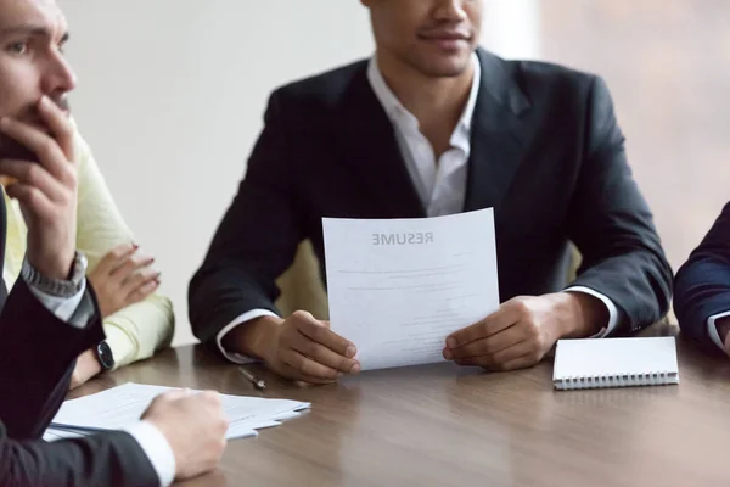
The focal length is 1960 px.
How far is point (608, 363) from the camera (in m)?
2.43
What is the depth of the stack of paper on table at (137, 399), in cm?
236.9
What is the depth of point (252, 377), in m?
2.52
